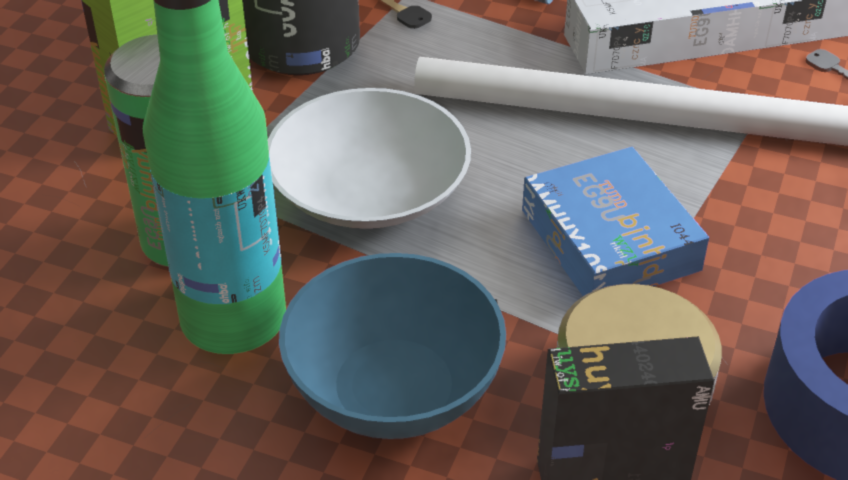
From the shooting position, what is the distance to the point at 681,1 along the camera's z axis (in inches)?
35.27

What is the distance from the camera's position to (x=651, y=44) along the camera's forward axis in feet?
2.932

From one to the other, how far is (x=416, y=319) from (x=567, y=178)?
0.445 ft

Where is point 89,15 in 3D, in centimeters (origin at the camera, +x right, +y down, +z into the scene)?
(-20.3, -13.6, 78.8)

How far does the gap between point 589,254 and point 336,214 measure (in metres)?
0.159

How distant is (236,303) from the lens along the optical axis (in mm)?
689

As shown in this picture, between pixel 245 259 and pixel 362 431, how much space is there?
10.9cm

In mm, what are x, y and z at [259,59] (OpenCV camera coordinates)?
(-113, -124, 893)

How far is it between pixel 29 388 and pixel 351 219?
0.655 feet

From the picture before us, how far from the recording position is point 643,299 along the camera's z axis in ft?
2.282

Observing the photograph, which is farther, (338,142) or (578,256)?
(338,142)

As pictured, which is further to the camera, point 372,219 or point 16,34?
point 16,34

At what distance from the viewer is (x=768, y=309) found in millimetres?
739

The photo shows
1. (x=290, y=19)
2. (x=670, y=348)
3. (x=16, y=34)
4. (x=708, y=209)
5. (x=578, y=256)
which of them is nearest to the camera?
(x=670, y=348)

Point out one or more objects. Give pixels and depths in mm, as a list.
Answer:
- bowl (392,344): 714 mm

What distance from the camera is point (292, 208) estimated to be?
80.0 cm

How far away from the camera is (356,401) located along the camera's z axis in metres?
0.685

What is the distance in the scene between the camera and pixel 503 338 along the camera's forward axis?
0.663m
